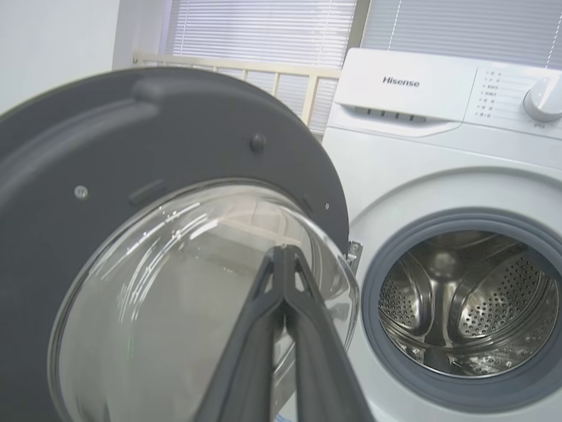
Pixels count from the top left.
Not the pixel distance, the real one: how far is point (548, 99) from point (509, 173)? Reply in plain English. That's roughly 4.2 in.
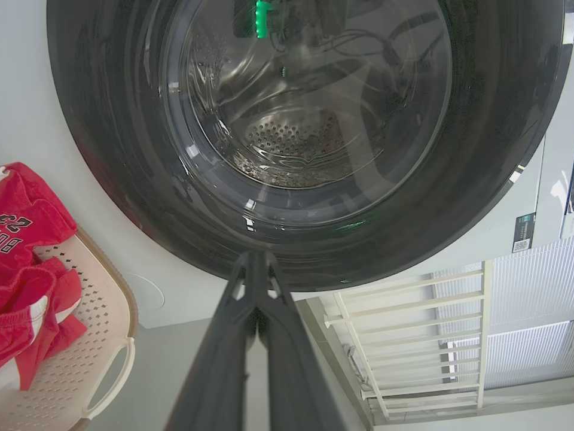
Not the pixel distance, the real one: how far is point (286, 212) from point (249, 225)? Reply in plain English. That's roughly 2.3 in.
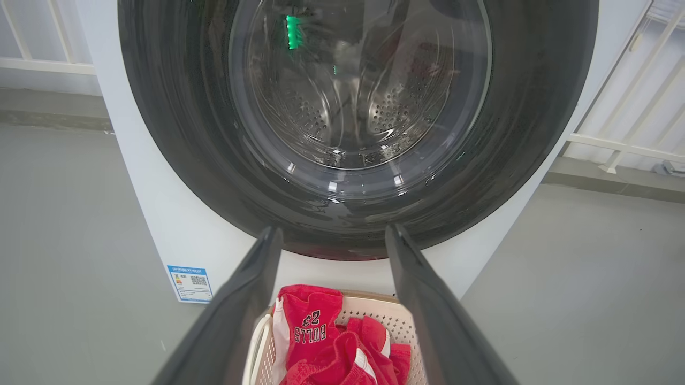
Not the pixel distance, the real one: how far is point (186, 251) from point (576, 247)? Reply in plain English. That's roughly 51.0 in.
